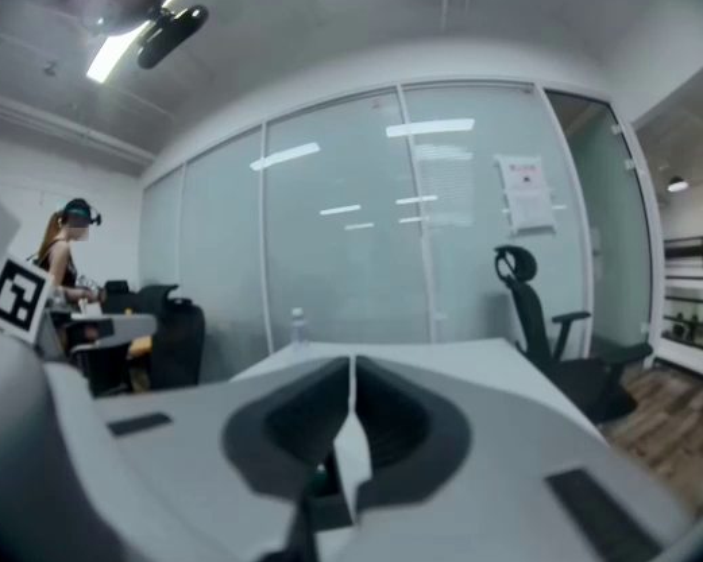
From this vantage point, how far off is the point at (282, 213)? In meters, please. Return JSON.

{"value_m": 1.31}

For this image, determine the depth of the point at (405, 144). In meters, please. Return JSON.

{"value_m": 1.07}

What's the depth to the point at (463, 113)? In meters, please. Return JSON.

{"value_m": 0.95}

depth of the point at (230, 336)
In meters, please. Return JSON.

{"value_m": 1.51}

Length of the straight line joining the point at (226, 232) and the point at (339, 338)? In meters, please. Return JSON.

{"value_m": 1.22}

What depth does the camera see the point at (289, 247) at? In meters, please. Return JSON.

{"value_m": 1.31}

